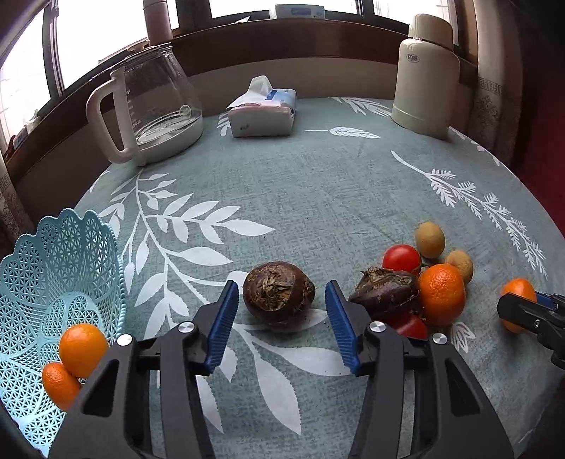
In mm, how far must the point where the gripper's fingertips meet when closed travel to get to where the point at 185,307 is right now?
67

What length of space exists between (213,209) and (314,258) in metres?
0.104

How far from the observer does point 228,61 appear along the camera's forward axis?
1.276ft

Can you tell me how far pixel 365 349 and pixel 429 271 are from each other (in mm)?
73

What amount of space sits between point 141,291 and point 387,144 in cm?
33.0

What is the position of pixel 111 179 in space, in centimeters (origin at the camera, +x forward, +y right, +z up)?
(27.0, -27.7, 8.5)

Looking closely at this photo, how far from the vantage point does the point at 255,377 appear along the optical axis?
10.2 centimetres

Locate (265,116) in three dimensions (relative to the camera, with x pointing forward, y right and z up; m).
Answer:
(0.279, -0.022, 0.164)

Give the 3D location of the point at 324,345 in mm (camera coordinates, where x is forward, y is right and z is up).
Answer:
(113, 26, -67)

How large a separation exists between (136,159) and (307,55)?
460 mm

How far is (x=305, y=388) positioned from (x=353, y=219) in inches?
5.30

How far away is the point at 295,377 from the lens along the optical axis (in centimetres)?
10.1

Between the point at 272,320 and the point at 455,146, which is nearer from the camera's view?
the point at 272,320

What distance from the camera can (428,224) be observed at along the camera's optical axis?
14.1 centimetres

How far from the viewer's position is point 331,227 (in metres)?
0.173

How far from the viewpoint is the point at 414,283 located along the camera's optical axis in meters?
0.099

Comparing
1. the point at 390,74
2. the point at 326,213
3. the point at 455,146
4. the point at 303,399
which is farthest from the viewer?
the point at 390,74

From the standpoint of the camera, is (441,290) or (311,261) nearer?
(441,290)

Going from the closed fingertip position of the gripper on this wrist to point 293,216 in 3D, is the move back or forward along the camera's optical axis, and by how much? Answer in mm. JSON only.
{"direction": "forward", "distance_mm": 53}

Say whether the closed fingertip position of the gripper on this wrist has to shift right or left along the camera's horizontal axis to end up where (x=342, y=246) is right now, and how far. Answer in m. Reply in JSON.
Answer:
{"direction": "right", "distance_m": 0.047}

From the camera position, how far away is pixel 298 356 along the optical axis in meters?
0.110

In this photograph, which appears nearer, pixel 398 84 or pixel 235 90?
pixel 398 84

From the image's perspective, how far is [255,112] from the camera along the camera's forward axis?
0.908 ft

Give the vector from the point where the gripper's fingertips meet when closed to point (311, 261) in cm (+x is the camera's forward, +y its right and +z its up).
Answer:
(2.3, 2.2, 1.3)

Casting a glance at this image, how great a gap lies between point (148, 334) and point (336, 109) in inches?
17.75

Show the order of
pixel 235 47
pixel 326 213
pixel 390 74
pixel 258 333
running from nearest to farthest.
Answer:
pixel 258 333
pixel 326 213
pixel 235 47
pixel 390 74

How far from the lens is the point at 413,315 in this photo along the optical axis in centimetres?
9.7
